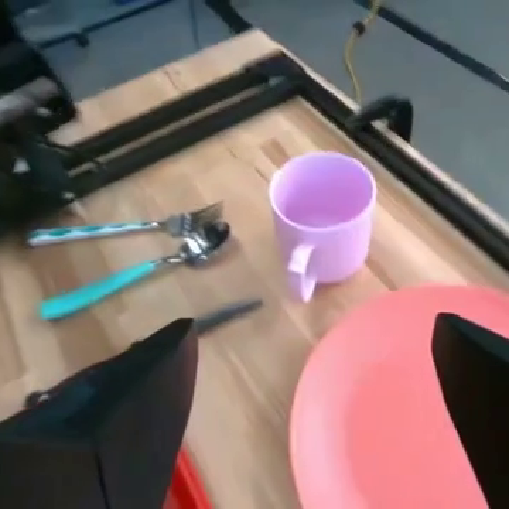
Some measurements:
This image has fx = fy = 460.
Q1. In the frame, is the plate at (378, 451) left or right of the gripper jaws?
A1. right

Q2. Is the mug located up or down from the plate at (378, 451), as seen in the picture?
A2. up

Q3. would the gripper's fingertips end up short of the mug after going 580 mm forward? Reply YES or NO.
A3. NO

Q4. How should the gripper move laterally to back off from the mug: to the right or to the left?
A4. left

